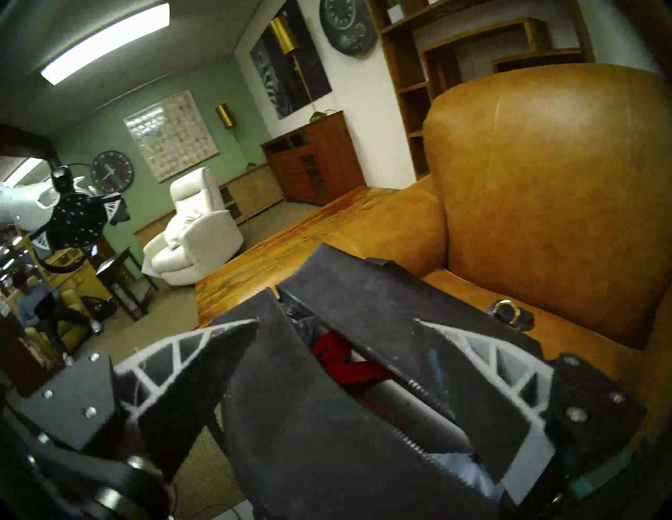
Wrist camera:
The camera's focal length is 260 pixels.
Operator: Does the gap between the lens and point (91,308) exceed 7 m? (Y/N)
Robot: N
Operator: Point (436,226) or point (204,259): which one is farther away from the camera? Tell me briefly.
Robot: Point (204,259) is further.
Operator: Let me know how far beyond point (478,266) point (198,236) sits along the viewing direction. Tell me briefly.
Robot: Roughly 1.73 m farther from the camera.
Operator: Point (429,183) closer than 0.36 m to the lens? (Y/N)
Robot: N
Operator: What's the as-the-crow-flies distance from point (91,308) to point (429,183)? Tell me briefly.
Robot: That's roughly 4.08 m.
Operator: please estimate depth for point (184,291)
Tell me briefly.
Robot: I'd estimate 2.60 m.
